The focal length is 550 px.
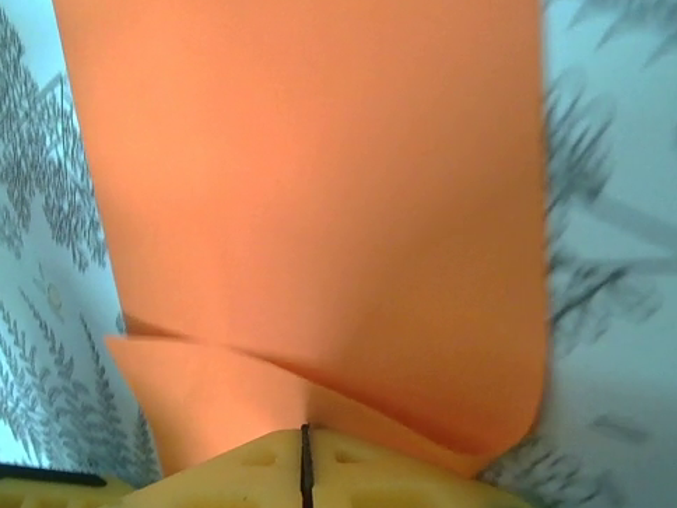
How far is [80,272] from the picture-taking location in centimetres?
13.6

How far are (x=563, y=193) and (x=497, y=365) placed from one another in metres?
0.02

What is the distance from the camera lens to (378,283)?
74 millimetres

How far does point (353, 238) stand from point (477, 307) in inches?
0.75

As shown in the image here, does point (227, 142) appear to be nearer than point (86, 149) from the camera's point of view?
Yes

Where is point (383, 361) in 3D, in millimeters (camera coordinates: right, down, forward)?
(6, 15, 78)

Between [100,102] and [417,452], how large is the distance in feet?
0.29

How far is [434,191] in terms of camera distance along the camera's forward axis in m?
0.07

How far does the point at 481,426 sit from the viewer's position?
0.230 feet

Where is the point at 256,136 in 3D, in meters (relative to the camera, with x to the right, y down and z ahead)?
(-0.012, -0.018, 0.081)

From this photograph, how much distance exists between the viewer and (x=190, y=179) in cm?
9.5

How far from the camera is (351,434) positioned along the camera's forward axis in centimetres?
8.6

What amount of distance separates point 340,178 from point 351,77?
0.01 meters

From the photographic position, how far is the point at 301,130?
7.5 cm

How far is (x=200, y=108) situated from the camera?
0.09m

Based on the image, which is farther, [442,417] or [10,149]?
[10,149]

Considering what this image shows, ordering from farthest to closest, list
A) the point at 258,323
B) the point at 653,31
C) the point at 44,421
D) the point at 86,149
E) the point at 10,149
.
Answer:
the point at 44,421, the point at 10,149, the point at 86,149, the point at 258,323, the point at 653,31

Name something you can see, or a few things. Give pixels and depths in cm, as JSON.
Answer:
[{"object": "paper", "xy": [297, 147], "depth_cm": 7.7}]
